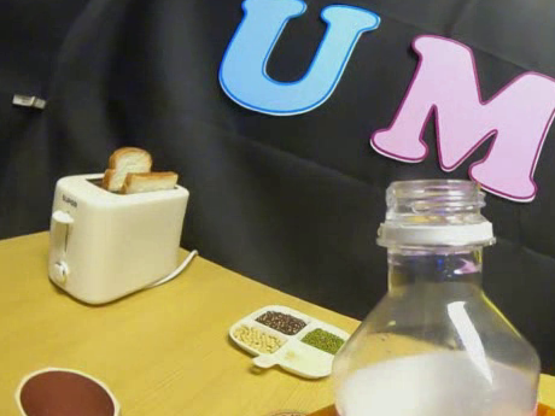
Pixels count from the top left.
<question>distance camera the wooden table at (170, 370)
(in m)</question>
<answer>0.422 meters.</answer>
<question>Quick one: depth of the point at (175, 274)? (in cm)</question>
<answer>70.6 centimeters.</answer>
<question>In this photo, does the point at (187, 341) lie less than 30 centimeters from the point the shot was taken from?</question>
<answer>No.</answer>
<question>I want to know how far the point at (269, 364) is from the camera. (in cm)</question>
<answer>41.6 centimeters.</answer>
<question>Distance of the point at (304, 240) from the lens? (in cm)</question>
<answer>80.5 centimeters.</answer>
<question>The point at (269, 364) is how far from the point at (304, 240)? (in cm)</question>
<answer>41.4 centimeters.</answer>
